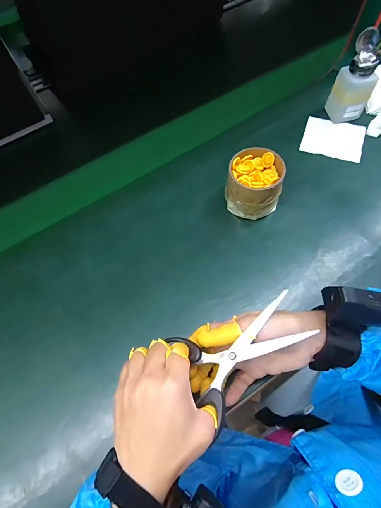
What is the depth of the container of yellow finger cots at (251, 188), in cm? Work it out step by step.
Opposite edges: (255, 147), (255, 220)
True size ≈ 11.4 cm
Apparent size = 220 − 147 = 73 px
Focal length ≈ 270 px
Distance = focal length × true size ÷ apparent size = 270 × 11.4 ÷ 73 = 42.2 cm
